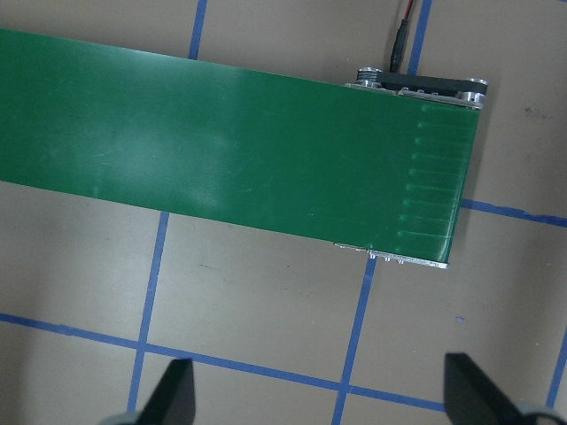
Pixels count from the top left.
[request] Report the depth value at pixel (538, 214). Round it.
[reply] 46 centimeters.
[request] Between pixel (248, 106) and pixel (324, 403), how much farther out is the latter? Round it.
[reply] Around 9 centimeters, I think.
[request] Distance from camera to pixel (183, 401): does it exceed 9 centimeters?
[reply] Yes.
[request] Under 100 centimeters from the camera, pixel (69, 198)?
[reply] Yes.
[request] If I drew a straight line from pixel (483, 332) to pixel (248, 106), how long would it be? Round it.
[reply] roughly 36 centimeters
